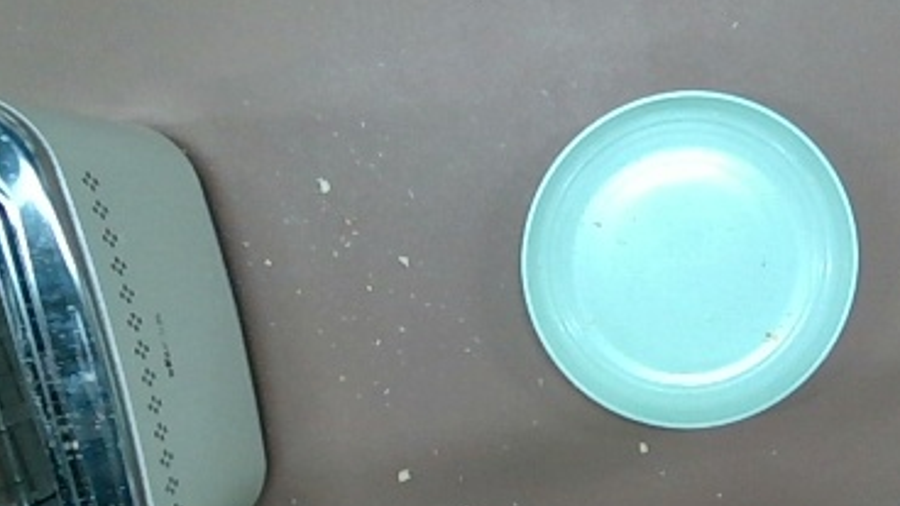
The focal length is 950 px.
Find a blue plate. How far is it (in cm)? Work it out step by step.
Position in the image: (690, 231)
Edge pixels: (570, 379), (809, 140)
Size in the image = sqrt((809 - 570)^2 + (379 - 140)^2) = 338 px
Real size ≈ 19.8 cm
Depth = focal length * real size / size in the image = 950 * 19.8 / 338 = 55.7 cm
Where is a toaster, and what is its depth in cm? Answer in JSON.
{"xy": [37, 245], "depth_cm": 39.5}
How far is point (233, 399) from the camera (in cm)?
54.0
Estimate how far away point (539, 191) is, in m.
0.553
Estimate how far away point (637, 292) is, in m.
0.576
